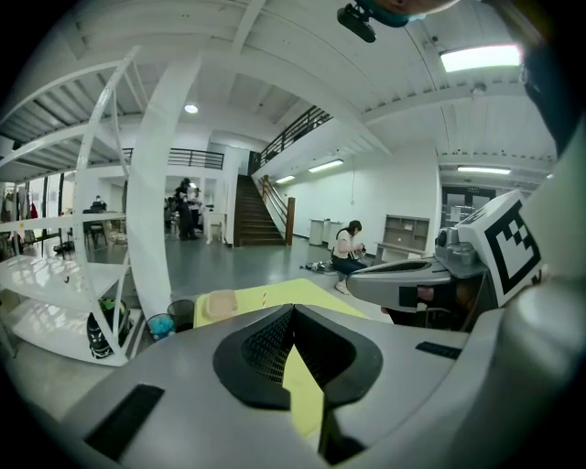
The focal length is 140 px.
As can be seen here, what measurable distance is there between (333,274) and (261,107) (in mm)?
6945

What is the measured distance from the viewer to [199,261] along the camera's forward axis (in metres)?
1.957

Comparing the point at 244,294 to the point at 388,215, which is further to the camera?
the point at 388,215

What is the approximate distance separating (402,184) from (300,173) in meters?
3.511

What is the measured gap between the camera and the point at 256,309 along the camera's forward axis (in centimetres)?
54.9

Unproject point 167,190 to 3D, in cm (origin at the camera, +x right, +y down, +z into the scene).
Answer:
(-563.3, -203.1, 477.2)

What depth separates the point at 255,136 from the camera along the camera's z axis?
580.3cm

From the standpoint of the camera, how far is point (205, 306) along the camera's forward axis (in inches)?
19.75

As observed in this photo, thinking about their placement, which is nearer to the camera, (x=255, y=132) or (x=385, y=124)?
(x=385, y=124)

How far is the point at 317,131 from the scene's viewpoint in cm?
263.9

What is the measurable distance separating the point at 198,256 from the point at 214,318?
7.257 feet

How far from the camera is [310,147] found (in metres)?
2.924

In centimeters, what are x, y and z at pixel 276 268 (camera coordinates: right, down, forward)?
(-24.2, 51.0, 205.7)

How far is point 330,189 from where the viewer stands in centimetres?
388.3

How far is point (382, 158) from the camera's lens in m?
2.617

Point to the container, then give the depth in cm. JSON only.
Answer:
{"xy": [222, 303], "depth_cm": 52.3}

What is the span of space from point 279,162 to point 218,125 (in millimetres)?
4081

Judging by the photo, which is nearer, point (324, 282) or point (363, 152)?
point (324, 282)
